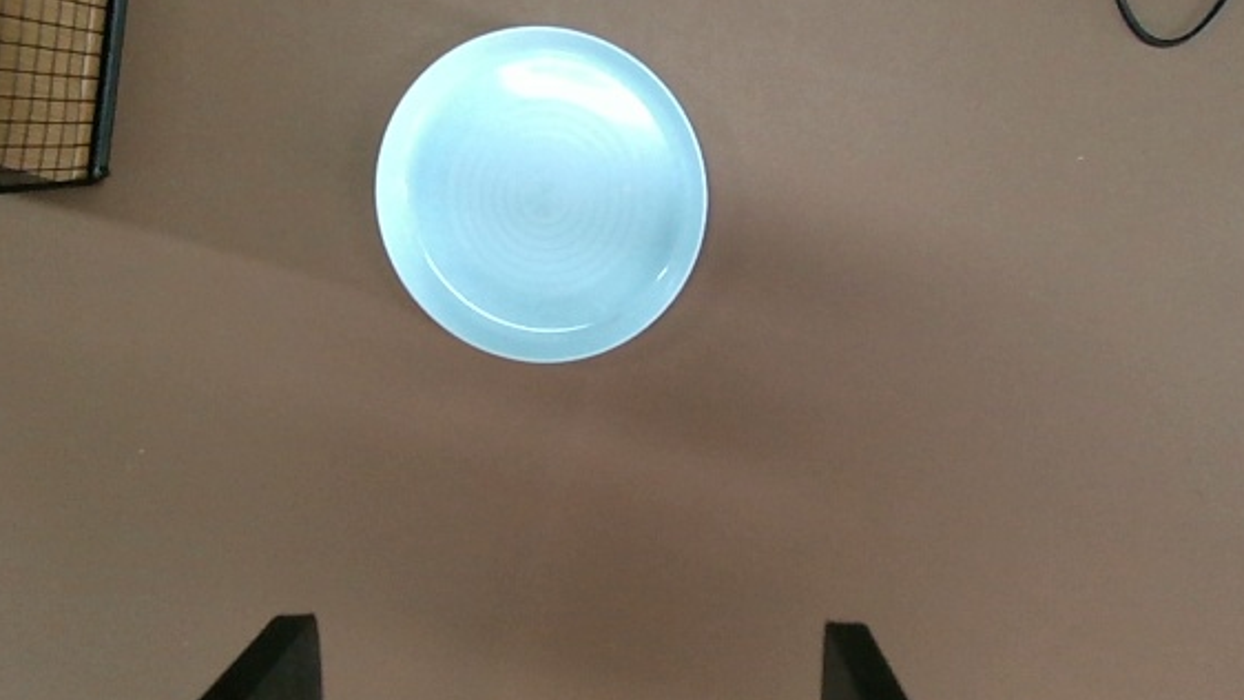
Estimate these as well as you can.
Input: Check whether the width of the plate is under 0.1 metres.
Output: no
